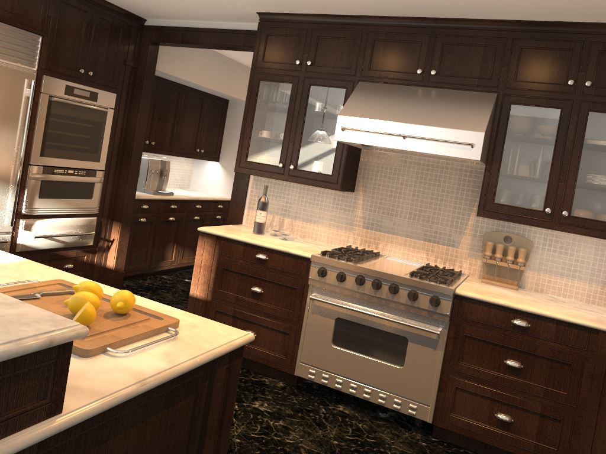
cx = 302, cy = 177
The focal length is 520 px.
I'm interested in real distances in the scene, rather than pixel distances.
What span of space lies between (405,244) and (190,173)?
3963mm

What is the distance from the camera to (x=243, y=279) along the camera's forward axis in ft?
12.0

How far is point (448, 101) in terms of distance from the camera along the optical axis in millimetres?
3332

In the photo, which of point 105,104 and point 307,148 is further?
point 105,104

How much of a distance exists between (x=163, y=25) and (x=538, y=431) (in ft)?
14.1

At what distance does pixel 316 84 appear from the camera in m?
3.83

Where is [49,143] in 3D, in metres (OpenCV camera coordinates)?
(-2.03, -0.28, 4.19)

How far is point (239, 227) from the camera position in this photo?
4.14 metres

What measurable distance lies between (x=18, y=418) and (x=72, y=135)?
3796mm

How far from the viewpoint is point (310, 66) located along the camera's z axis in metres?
3.85

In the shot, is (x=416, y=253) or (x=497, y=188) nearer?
(x=497, y=188)

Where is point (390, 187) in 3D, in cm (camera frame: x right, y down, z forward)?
(65, 7, 387)

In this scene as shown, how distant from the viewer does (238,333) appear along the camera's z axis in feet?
5.51

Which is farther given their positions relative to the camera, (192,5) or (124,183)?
(124,183)

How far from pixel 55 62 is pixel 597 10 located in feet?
12.5

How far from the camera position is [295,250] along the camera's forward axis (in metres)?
3.49

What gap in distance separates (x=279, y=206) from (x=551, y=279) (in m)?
2.04

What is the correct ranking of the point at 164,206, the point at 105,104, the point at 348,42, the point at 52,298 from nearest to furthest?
the point at 52,298 → the point at 348,42 → the point at 105,104 → the point at 164,206

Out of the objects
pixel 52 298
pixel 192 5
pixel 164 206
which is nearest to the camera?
pixel 52 298

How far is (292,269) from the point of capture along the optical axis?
138 inches

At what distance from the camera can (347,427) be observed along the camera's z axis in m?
3.06

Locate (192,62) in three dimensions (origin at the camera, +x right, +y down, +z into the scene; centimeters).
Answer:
(-118, -123, 557)

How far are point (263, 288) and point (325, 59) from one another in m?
1.70
